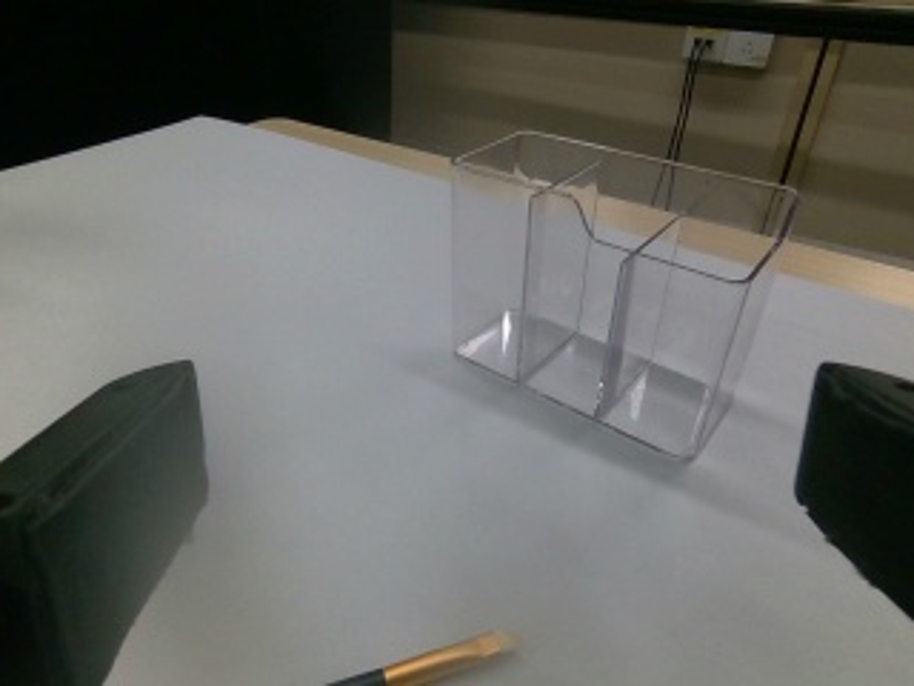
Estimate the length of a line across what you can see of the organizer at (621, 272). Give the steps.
Real size ≈ 11.4 cm
Opposite edges: (574, 410), (631, 153)
Size in the image = √((631 - 574)² + (410 - 153)²) = 263 px
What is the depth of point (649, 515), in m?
0.231
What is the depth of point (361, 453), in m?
0.260
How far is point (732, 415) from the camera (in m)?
0.277
